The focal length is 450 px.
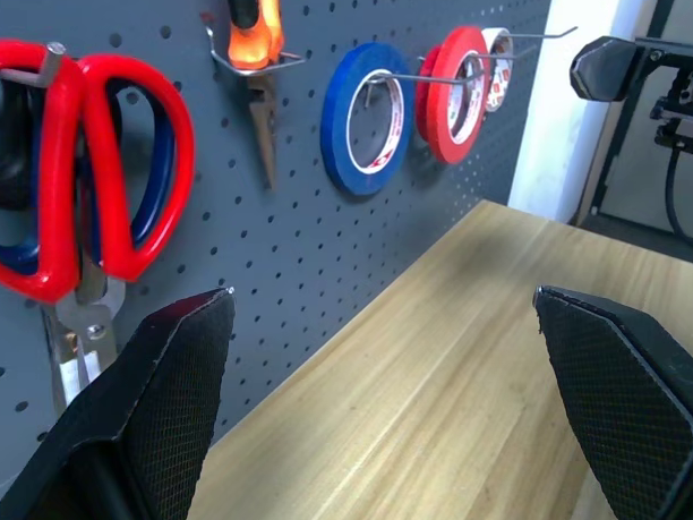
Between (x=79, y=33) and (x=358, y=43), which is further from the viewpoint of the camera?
(x=358, y=43)

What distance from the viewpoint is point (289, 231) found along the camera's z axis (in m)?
0.31

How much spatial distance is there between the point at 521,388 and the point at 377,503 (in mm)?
151

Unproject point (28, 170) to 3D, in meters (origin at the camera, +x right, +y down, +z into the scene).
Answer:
(-0.100, -0.028, 0.138)

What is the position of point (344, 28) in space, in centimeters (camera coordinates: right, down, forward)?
(-0.1, -14.9, 28.4)

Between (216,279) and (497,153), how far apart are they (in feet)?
1.61

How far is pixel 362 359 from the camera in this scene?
1.259 feet

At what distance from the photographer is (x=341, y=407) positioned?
344 millimetres

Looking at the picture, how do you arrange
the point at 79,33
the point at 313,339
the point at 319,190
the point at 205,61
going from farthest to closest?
the point at 313,339
the point at 319,190
the point at 205,61
the point at 79,33

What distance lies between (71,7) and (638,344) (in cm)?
20.3

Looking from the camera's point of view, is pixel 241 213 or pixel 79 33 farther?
pixel 241 213

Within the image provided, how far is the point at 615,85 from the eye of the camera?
0.24m

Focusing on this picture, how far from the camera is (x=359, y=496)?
28.7 centimetres

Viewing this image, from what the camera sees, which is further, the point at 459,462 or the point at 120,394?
the point at 459,462

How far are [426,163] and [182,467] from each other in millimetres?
418

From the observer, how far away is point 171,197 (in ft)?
0.60

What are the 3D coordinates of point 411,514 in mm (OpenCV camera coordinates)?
(41, 162, 278)

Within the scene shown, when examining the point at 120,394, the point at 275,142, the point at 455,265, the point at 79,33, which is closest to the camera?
the point at 120,394

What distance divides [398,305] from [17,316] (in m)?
0.32

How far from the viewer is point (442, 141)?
0.40 metres

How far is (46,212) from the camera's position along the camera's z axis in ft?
0.44

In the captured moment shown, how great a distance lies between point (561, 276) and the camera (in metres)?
0.48
